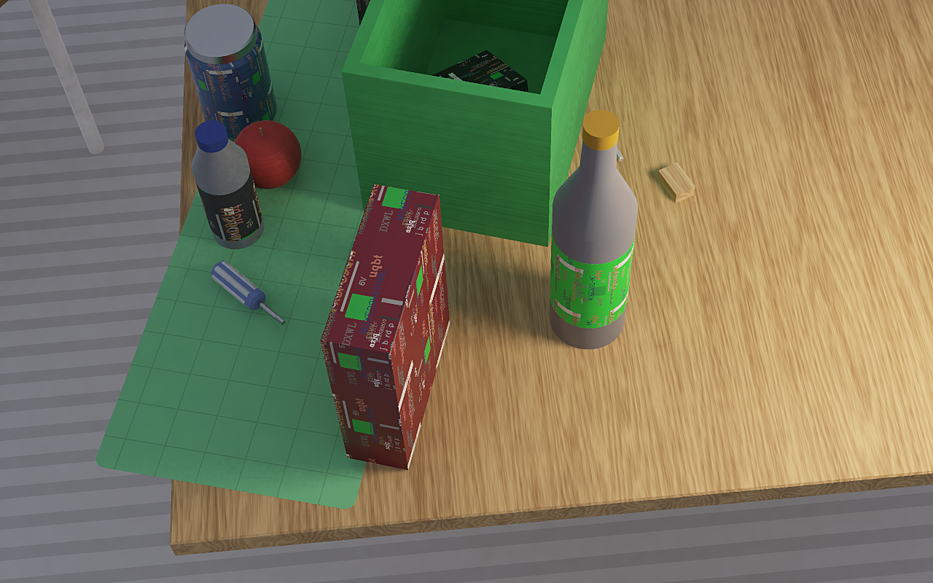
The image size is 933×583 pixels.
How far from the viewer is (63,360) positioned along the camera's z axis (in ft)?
7.62

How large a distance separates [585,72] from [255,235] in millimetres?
387

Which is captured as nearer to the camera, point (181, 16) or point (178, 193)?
point (178, 193)

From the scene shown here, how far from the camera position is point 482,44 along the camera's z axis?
161.7 cm

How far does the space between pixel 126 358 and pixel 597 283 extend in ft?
4.06

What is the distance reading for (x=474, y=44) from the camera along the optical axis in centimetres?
161.8

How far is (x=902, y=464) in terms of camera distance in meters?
1.32

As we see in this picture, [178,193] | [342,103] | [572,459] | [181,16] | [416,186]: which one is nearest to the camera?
[572,459]

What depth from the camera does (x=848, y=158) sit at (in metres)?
1.51

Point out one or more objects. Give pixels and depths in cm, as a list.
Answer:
- screwdriver (242,288): 142.0 cm
- block (676,182): 148.5 cm

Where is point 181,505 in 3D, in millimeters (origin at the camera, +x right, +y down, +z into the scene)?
(-266, 200, 1318)

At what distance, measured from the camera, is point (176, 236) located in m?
2.45

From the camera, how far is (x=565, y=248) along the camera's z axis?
4.162 feet

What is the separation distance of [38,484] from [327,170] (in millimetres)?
952

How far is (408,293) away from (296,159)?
361mm

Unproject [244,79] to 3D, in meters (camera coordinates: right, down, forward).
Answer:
(-0.233, -0.222, 1.479)

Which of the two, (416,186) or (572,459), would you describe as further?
(416,186)

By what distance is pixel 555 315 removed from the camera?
1380mm
